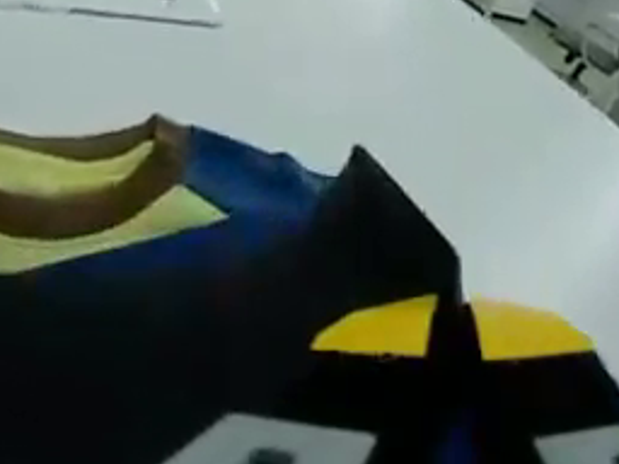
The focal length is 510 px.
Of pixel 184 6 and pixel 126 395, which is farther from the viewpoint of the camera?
pixel 184 6

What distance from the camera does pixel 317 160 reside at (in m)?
0.277

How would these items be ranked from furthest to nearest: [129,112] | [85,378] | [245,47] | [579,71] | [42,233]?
[579,71] → [245,47] → [129,112] → [42,233] → [85,378]

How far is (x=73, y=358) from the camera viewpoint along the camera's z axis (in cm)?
15.1

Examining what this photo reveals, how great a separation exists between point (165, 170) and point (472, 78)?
33.7cm

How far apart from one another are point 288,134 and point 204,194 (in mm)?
82

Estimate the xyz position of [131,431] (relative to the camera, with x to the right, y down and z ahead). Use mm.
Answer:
(-57, 63, 143)

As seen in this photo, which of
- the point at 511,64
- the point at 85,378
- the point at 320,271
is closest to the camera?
the point at 85,378

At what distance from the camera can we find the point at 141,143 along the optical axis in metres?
0.230

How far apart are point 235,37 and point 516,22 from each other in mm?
4227

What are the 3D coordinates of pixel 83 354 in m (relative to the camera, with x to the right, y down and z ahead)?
(-0.075, 0.044, 0.154)

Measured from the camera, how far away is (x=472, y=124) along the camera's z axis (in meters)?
0.378

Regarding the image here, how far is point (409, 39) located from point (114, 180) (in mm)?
354

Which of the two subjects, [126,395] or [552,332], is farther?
[126,395]

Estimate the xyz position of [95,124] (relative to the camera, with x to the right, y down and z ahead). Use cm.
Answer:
(-10.6, -4.4, 23.1)

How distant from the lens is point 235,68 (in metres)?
0.313

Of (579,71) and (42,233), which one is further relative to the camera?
(579,71)

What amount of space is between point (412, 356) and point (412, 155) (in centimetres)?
23.9

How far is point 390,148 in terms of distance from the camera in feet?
1.025

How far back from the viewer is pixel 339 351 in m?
0.098

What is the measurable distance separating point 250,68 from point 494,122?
0.208 meters

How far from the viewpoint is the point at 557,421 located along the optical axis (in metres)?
0.066

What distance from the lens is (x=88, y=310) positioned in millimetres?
166
